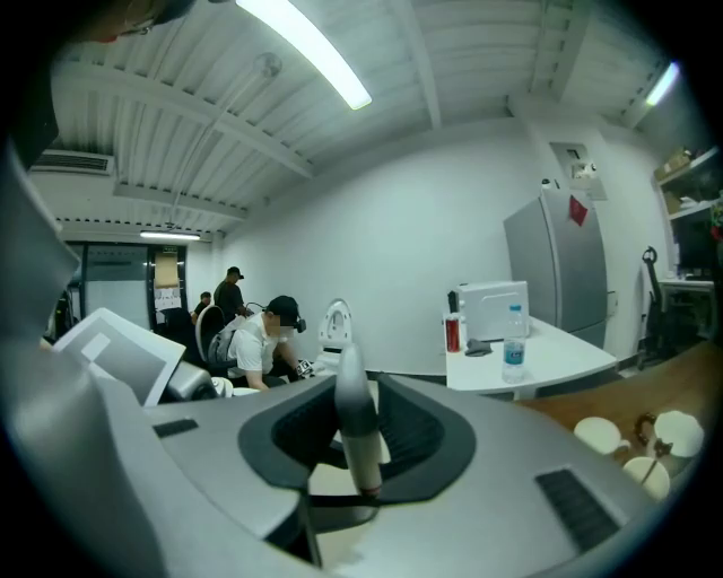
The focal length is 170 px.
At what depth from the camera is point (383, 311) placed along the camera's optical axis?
1745mm

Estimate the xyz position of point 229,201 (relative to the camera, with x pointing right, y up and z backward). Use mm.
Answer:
(-2410, 1571, -2500)

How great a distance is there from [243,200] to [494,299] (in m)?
3.76

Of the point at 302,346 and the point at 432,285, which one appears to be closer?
the point at 432,285

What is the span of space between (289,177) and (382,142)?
1.50 meters

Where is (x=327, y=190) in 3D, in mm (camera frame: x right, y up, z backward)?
(-435, 1256, -2030)

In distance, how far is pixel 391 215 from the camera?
5.458 feet

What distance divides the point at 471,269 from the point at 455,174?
0.94 m

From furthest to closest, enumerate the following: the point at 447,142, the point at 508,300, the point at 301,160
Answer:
the point at 301,160, the point at 447,142, the point at 508,300

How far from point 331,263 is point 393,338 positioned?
1106 mm

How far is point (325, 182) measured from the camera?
2038 millimetres

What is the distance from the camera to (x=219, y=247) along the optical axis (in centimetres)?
349.9

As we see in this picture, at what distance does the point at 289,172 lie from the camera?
2.17m

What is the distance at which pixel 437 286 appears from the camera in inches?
58.97

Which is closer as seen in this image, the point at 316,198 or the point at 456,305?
the point at 456,305

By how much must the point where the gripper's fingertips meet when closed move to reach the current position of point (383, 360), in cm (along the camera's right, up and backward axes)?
(26.1, -76.4, -166.3)

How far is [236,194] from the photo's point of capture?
2.37 metres

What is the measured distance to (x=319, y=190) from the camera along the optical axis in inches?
82.22

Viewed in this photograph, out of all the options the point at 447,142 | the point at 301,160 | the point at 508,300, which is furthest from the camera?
the point at 301,160

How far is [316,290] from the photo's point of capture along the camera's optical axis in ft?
6.93

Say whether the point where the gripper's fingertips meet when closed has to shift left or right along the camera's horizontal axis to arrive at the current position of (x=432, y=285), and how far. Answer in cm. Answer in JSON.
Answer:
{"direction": "right", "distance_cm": 67.7}

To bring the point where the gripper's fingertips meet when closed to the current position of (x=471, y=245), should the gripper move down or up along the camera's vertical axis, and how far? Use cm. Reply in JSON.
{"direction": "up", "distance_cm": 41.7}

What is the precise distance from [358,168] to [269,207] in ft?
5.70

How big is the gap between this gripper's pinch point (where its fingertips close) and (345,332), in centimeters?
150.9

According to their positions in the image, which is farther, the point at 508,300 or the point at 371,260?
the point at 371,260

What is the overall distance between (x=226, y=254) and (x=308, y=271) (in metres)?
2.80

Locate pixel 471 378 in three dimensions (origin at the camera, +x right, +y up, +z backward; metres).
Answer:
(0.350, -0.291, -0.441)
